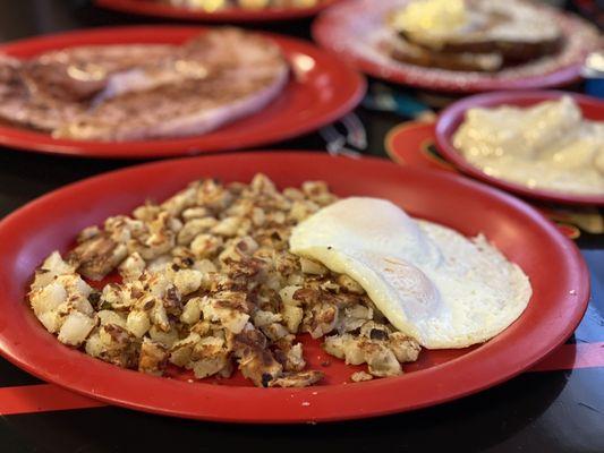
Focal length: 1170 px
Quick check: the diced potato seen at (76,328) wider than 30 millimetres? No
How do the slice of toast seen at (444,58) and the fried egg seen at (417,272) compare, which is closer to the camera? The fried egg
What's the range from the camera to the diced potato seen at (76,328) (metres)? About 0.580 metres
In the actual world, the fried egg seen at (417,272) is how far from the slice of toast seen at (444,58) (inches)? About 16.7 inches
